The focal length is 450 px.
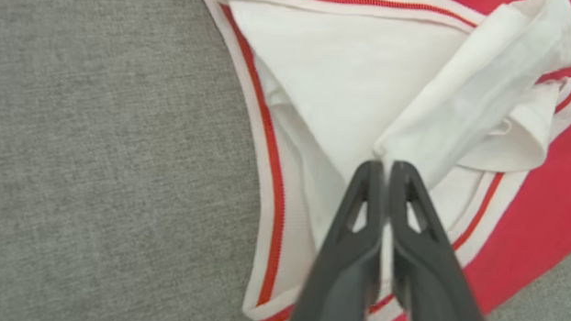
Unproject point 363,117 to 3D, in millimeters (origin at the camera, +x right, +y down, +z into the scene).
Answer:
(27, -15, 151)

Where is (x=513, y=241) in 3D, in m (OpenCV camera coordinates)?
(0.096, 0.035, 0.176)

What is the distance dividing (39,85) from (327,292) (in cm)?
12.9

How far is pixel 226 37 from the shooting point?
176 mm

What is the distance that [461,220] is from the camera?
0.533 feet

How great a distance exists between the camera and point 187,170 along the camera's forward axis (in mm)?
159

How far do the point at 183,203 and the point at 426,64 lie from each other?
0.102 meters

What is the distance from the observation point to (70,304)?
142 millimetres

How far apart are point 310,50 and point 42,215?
0.098 m

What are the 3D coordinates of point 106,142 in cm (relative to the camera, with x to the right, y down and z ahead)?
(-5.6, -0.6, 15.7)

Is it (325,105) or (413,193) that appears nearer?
(413,193)

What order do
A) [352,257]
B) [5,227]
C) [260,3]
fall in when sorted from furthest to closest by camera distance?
[260,3], [5,227], [352,257]

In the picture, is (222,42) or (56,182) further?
(222,42)

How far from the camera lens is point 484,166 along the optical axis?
0.169 meters

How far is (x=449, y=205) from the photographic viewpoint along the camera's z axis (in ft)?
0.538

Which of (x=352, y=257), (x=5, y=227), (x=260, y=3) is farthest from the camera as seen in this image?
(x=260, y=3)

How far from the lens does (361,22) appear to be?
6.73 inches

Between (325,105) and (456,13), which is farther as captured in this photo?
(456,13)

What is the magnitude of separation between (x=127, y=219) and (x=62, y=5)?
7.9 cm

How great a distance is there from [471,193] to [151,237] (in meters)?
0.116

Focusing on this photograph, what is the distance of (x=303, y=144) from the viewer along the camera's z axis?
158 millimetres

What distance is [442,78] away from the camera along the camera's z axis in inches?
5.52
